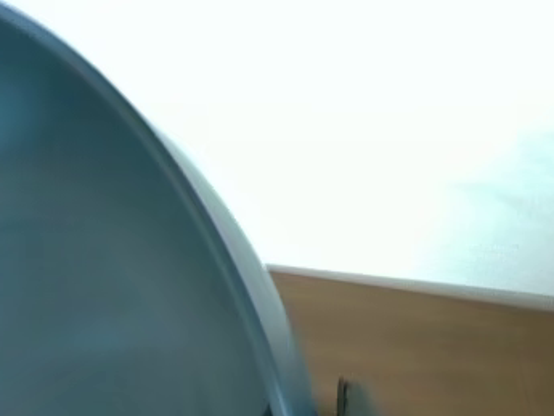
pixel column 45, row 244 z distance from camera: 0.15 m
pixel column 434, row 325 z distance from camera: 0.48 m
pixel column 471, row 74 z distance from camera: 0.35 m
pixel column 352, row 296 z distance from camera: 0.51 m
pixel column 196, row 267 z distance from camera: 0.14 m
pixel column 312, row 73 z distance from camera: 0.38 m
